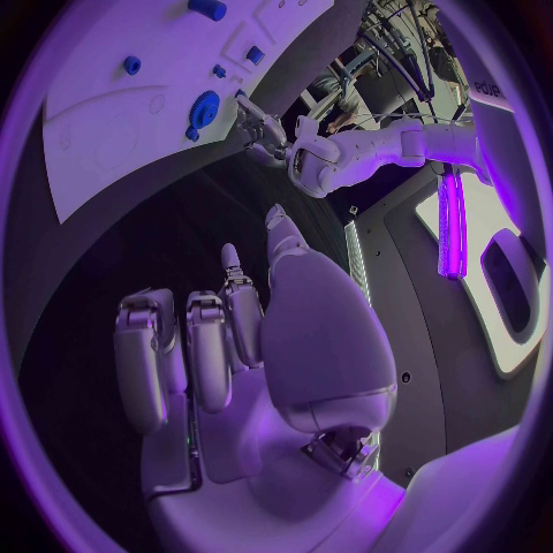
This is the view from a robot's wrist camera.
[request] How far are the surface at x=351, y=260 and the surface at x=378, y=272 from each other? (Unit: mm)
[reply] approx. 555 mm
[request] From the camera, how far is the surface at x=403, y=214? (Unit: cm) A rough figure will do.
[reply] approx. 181 cm
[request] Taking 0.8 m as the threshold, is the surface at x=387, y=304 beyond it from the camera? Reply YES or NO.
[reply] YES
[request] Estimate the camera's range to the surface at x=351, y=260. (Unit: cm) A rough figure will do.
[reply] approx. 226 cm
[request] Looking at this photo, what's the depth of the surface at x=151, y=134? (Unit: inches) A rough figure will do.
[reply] approx. 6 in
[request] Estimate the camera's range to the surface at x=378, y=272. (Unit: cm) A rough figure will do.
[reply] approx. 174 cm
